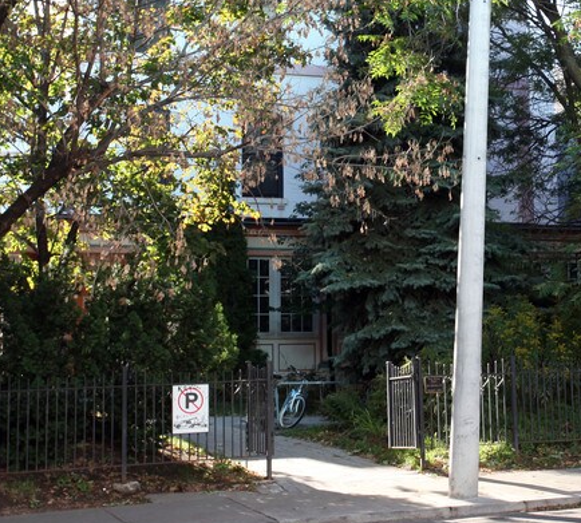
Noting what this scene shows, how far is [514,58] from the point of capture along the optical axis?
19.4 m

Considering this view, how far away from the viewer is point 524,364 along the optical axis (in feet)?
51.7

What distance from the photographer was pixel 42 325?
548 inches

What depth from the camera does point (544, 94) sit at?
20935 mm

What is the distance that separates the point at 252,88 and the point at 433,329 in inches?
343

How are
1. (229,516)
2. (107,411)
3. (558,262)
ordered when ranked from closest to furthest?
1. (229,516)
2. (107,411)
3. (558,262)

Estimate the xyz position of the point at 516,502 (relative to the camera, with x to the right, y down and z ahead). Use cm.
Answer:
(259, 276, 1213)

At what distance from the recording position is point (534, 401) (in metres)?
15.4

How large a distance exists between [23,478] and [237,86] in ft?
18.1

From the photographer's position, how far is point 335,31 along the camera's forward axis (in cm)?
1366

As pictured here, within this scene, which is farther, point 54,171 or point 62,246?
point 62,246

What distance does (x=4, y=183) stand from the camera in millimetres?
15446

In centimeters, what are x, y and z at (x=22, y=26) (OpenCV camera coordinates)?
(-345, -303, 1336)

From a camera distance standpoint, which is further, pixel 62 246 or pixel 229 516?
pixel 62 246

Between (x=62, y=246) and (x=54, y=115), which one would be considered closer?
(x=54, y=115)

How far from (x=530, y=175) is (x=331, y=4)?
30.3ft

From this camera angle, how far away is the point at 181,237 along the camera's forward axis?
1217 centimetres

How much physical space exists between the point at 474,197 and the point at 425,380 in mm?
3261

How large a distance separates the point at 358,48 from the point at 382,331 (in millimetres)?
5642

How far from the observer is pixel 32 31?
13700 millimetres

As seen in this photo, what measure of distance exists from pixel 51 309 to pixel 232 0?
4.68m

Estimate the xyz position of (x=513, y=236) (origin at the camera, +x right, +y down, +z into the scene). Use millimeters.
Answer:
(4502, -513, 20962)

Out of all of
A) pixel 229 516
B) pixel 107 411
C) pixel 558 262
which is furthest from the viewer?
pixel 558 262
